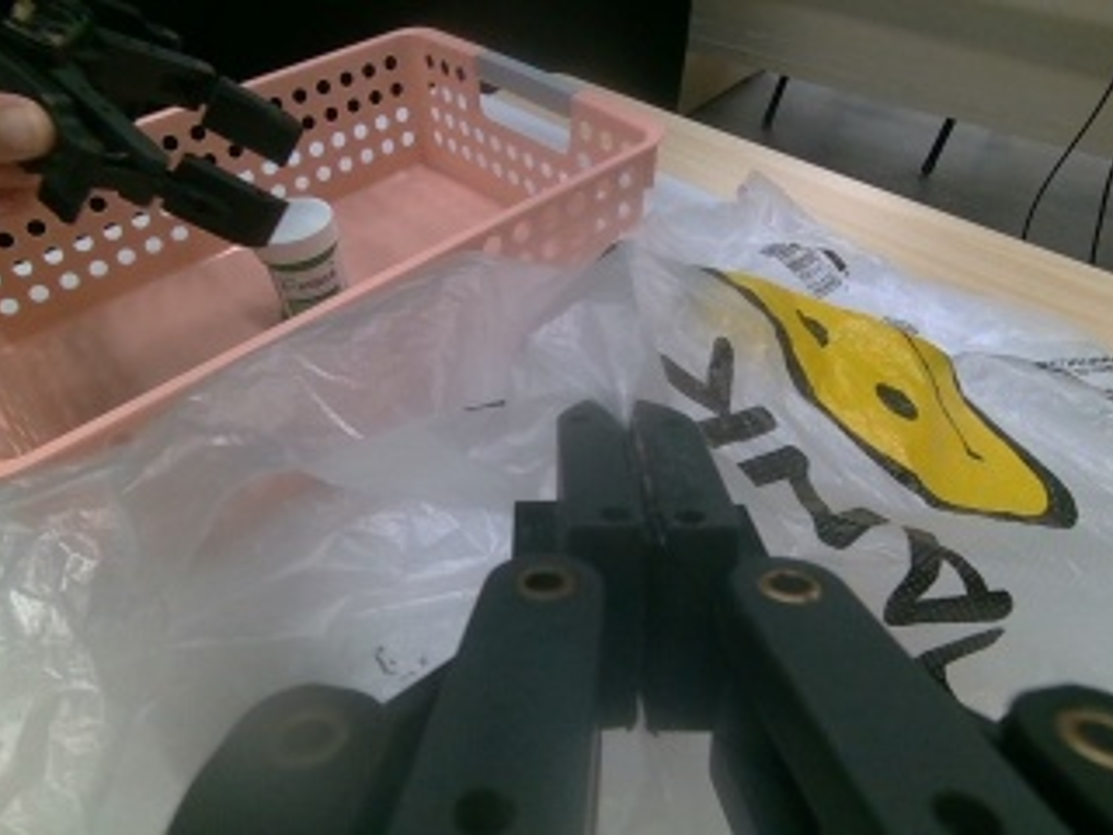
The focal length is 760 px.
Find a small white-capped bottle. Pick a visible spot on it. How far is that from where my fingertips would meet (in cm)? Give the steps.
Where the fingertips would meet: at (611, 460), depth: about 11.2 cm
Small white-capped bottle: at (300, 252), depth: about 34.6 cm
Ahead = object depth - fingertip depth = 34.6 - 11.2 = 23.4 cm
Right of the fingertips: about -12.4 cm
Down from the fingertips: about -8.2 cm
Straight-line distance = sqrt(ahead^2 + right^2 + down^2) = sqrt(23.4^2 + (-12.4)^2 + (-8.2)^2) = 27.7 cm
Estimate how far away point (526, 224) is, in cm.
30.5
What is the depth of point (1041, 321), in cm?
37.4
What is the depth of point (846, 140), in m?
1.834
